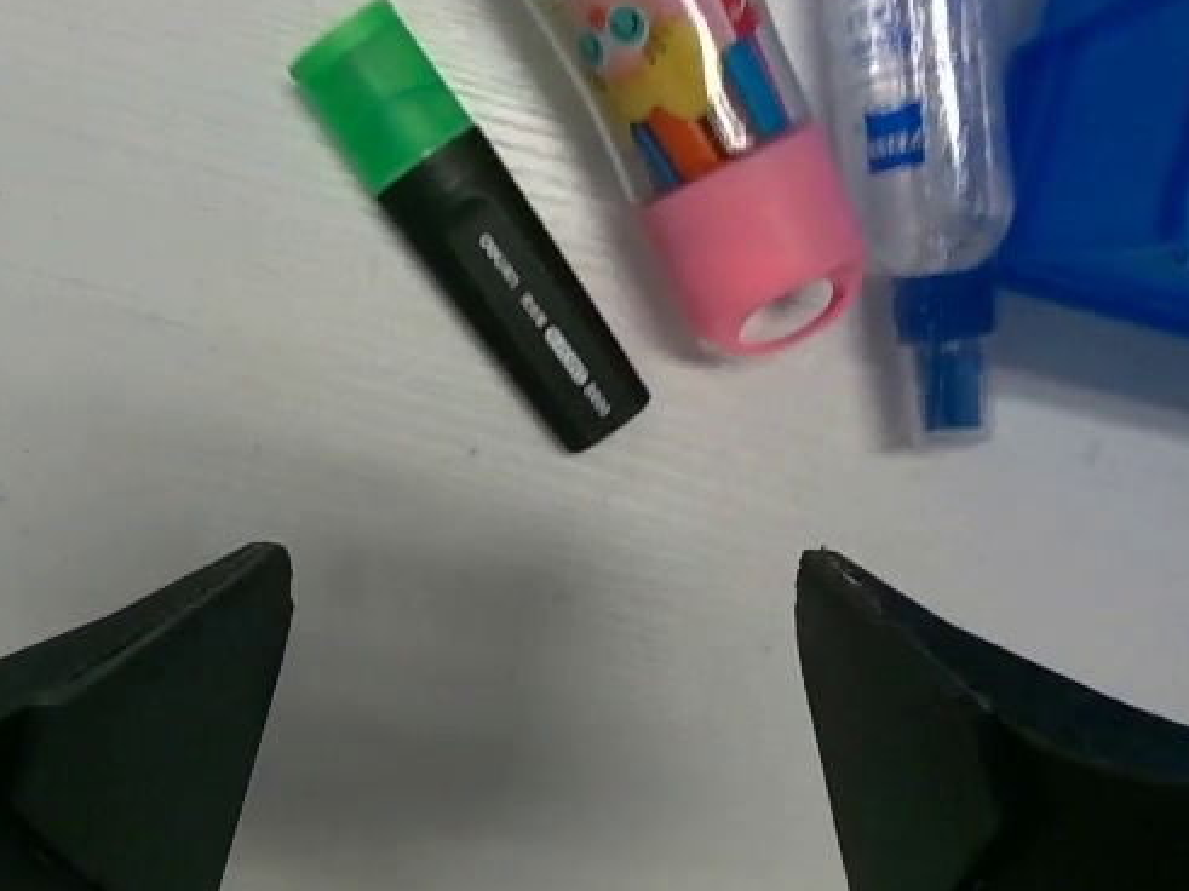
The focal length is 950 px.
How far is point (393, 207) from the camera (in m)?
0.204
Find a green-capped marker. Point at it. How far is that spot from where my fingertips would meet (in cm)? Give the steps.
Where the fingertips would meet: at (538, 569), depth ≈ 14.9 cm
Green-capped marker: at (366, 78), depth ≈ 19.8 cm
Ahead = object depth - fingertip depth = 19.8 - 14.9 = 4.9 cm
Right of the fingertips ≈ -3.8 cm
Down from the fingertips ≈ -9.7 cm
Straight-line distance = sqrt(ahead^2 + right^2 + down^2) = sqrt(4.9^2 + (-3.8)^2 + (-9.7)^2) = 11.5 cm
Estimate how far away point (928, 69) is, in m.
0.200
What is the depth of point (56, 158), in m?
0.208
